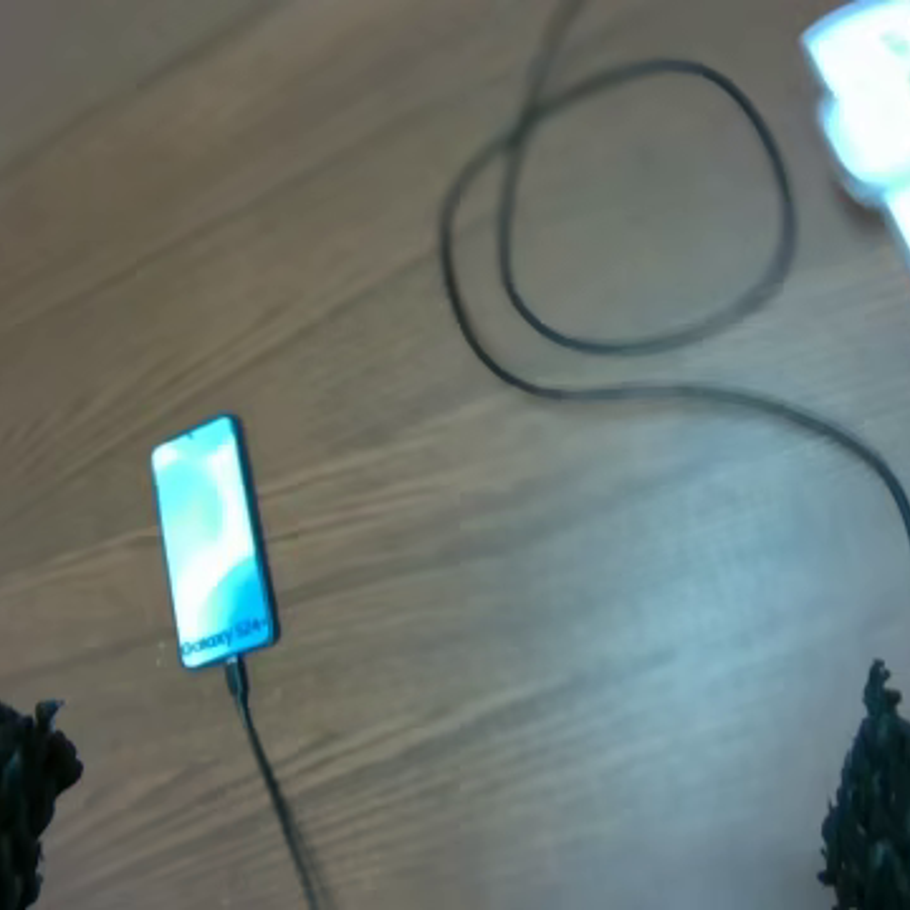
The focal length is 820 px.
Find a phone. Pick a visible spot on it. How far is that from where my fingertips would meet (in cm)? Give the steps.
Where the fingertips would meet: at (450, 752), depth ≈ 9.5 cm
Phone: at (221, 590), depth ≈ 53.4 cm
Forward = object depth − fingertip depth = 53.4 − 9.5 = 43.9 cm
Right of the fingertips ≈ -15.1 cm
Down from the fingertips ≈ 5.6 cm
Distance = √(forward² + right² + down²) = √(43.9² + (-15.1)² + 5.6²) = 46.8 cm
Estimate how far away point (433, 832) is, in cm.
44.9
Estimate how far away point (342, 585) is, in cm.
50.4
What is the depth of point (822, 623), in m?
0.39
